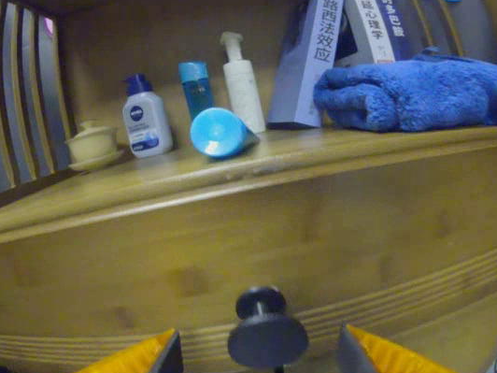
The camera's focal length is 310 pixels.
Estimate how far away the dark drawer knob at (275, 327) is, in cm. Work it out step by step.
True size: about 3.1 cm
Opposite edges: (236, 327), (304, 327)
Apparent size = 304 - 236 = 68 px
Distance from the camera = focal length * true size / apparent size = 310 * 3.1 / 68 = 14.1 cm
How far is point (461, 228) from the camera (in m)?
0.17
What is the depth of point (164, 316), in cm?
16.7
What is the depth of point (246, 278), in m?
0.16
